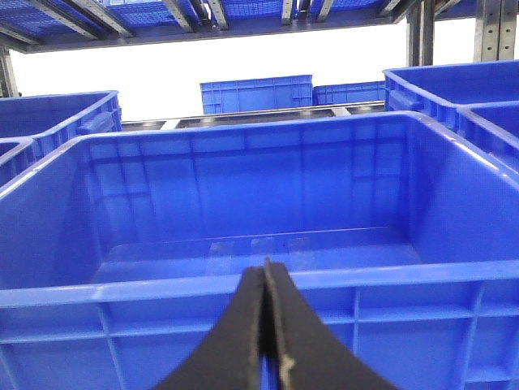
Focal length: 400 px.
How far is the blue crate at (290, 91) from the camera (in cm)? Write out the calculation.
True size ≈ 42.8 cm
Edges: (202, 98), (311, 90)
Apparent size = √((311 - 202)² + (98 - 90)²) = 109 px
Distance from the camera = focal length · true size / apparent size = 400 · 42.8 / 109 = 157.1 cm
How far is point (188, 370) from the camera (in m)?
0.07
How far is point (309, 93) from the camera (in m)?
1.56
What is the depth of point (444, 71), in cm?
80.6
